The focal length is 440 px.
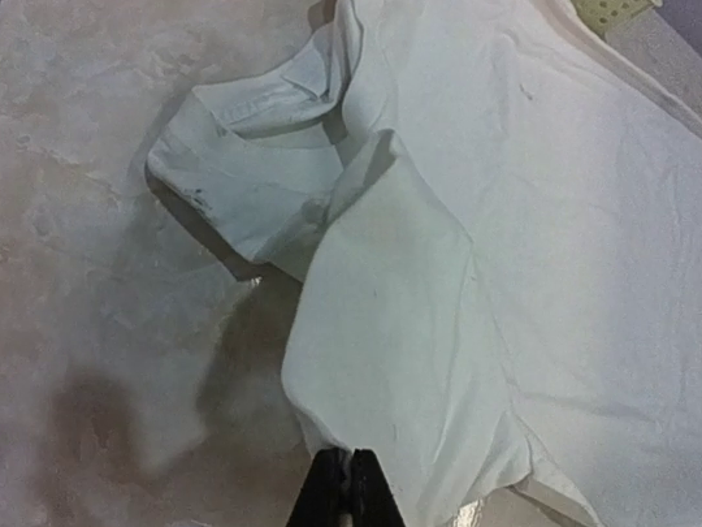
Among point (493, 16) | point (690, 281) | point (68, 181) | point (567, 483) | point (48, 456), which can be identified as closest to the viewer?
point (48, 456)

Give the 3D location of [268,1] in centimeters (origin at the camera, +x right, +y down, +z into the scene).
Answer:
(-5.3, -16.6, 24.5)

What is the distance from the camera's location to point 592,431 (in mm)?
278

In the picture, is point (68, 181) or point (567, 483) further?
point (567, 483)

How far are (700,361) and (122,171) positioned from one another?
52.0 cm

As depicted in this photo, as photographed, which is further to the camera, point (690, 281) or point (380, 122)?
point (690, 281)

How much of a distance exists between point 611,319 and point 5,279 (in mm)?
394

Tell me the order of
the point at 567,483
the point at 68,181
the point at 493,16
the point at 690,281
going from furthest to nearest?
the point at 690,281, the point at 493,16, the point at 567,483, the point at 68,181

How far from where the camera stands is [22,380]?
167mm

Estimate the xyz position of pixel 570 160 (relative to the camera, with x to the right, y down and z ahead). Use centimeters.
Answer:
(17.2, -7.9, 31.1)

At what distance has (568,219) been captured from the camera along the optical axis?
298 millimetres

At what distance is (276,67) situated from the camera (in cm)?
23.9

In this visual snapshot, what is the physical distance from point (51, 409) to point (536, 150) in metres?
0.34

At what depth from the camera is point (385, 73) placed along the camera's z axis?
23.1cm

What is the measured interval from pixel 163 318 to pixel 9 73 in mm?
168

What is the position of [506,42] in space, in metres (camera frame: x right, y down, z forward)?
(0.127, -0.177, 0.312)

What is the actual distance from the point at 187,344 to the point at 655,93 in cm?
52.9

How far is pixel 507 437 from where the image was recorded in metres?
0.23

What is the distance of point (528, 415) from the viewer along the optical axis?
0.847 ft

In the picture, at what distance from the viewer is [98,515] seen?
16.8cm

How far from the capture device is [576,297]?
289mm

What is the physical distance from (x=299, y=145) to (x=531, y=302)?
176 millimetres

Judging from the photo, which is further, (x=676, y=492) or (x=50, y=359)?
(x=676, y=492)
